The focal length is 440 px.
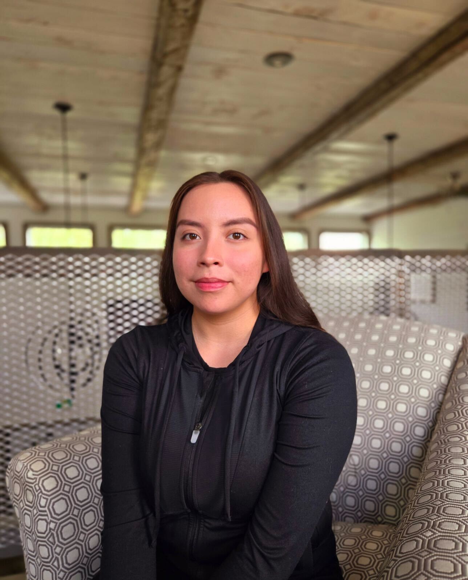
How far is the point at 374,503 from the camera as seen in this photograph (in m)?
1.19

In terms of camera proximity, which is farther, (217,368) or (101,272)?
(101,272)

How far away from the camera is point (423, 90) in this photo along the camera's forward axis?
147 inches

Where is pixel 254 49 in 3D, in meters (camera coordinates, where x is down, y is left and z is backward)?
(-1.64, -0.14, -3.02)

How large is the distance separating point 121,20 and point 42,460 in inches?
103

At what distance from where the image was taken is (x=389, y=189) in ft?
25.6

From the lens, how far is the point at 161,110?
12.4ft

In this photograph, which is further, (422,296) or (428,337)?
(422,296)

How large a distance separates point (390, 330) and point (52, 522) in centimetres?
103

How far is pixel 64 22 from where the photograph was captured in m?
2.70

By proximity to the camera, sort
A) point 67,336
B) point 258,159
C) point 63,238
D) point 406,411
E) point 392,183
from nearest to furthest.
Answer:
1. point 406,411
2. point 67,336
3. point 258,159
4. point 392,183
5. point 63,238

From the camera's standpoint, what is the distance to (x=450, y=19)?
274 cm

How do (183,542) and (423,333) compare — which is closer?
(183,542)

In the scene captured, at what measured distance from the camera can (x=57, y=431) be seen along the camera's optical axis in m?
1.80

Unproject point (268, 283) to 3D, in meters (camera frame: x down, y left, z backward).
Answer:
(-0.02, -0.08, -1.04)

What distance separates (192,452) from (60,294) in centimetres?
113

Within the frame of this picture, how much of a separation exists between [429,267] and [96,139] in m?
4.24

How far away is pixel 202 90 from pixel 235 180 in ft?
10.3

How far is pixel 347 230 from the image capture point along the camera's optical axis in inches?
452

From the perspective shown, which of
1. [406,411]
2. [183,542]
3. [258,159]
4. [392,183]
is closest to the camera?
[183,542]

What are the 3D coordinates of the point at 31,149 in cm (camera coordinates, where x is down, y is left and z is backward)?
(-172, 249, -546)

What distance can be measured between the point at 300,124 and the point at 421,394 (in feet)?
13.2

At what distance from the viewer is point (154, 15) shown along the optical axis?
2.62m
